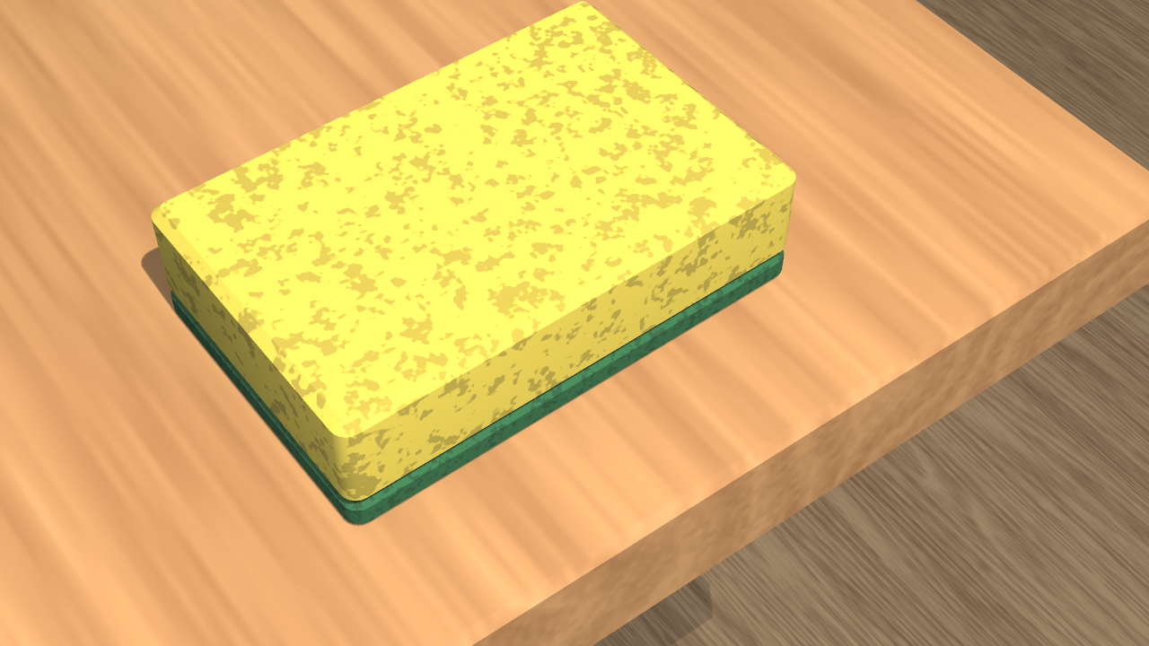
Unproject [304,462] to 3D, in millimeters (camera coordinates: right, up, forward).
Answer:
(-47, -24, 295)

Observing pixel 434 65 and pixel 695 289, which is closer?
pixel 695 289

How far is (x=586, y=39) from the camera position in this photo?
333 mm

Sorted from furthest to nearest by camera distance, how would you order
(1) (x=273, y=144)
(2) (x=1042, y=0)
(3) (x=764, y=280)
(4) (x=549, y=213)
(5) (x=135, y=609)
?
(2) (x=1042, y=0) > (1) (x=273, y=144) > (3) (x=764, y=280) > (4) (x=549, y=213) > (5) (x=135, y=609)

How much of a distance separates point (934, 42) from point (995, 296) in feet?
0.25

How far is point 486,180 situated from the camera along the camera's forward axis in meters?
0.31

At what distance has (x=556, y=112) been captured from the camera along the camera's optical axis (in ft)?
1.05

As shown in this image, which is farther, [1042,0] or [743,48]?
[1042,0]

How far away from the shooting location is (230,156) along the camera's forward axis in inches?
13.78

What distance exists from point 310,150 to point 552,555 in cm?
8.8

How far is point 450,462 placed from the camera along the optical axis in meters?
0.29

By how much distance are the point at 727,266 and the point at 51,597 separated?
5.21 inches

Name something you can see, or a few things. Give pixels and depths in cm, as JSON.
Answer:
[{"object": "sponge", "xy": [471, 252], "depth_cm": 29.5}]

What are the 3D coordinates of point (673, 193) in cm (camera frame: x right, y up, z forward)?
(1.8, 2.3, 30.5)

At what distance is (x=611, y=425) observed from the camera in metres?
0.30

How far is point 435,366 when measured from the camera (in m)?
0.28

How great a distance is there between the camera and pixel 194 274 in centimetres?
29.5

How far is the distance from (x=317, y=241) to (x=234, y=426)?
3.8 cm
